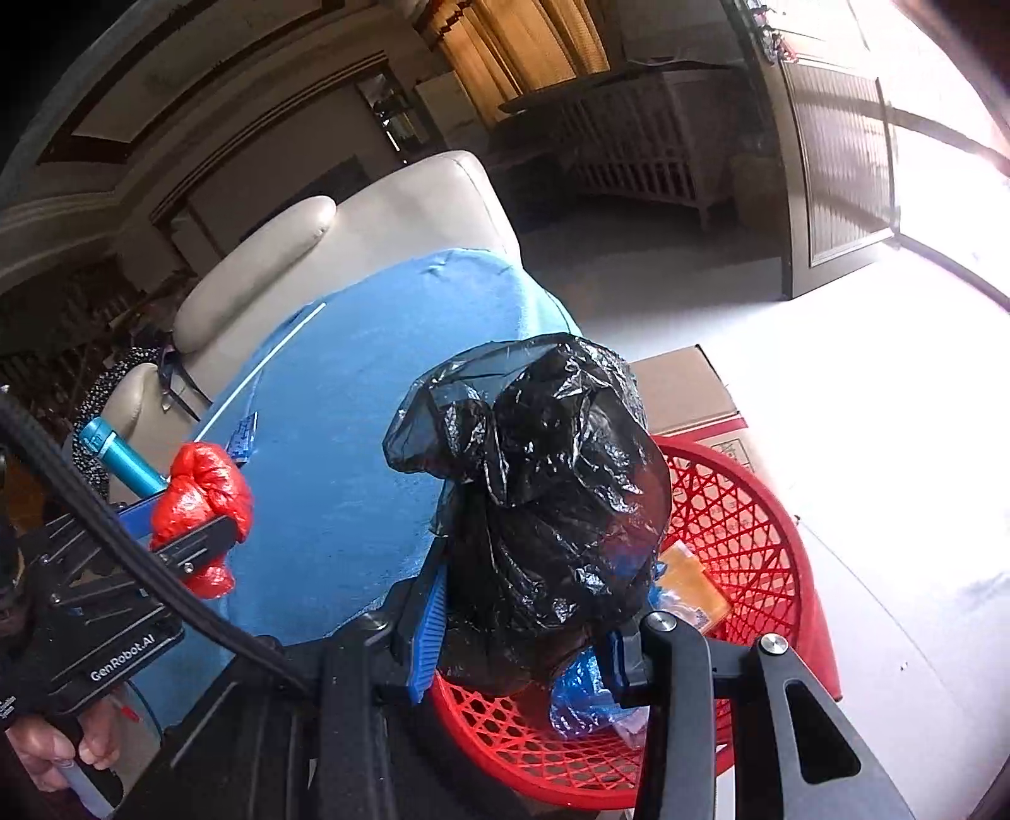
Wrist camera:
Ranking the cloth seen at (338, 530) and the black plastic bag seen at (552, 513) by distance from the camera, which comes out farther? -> The cloth.
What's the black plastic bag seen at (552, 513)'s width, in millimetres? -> 64 mm.
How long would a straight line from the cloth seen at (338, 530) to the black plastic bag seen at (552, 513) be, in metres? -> 0.209 m.
